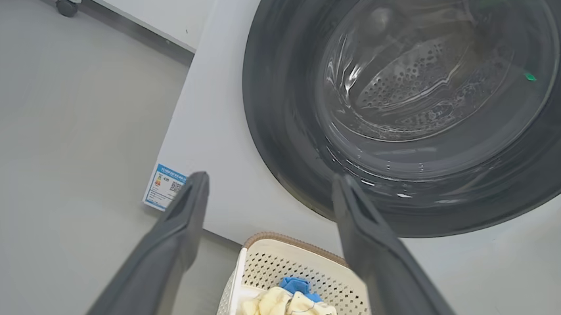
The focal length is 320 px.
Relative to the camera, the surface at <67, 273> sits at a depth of 49.4 centimeters.
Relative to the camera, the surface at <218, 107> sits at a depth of 47.3 centimeters.
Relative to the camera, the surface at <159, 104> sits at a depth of 90.2 centimeters.
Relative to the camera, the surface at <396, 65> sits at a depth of 46.6 centimeters.
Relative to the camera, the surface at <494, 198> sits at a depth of 48.3 centimeters.
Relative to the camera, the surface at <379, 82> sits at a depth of 48.3 centimeters.
